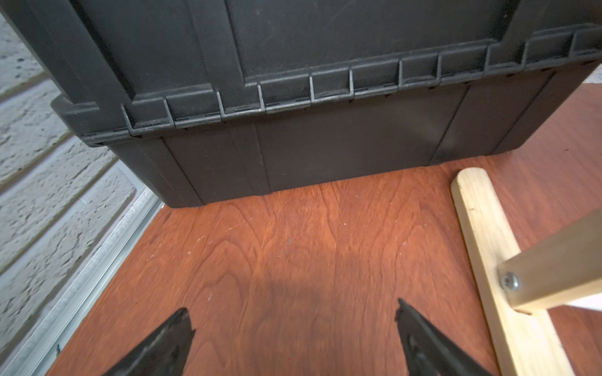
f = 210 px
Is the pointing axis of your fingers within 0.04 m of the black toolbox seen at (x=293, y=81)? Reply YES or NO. NO
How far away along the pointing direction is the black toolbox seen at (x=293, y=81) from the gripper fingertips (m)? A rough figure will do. 0.08 m
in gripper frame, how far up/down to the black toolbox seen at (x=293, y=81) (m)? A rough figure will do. 0.09 m up
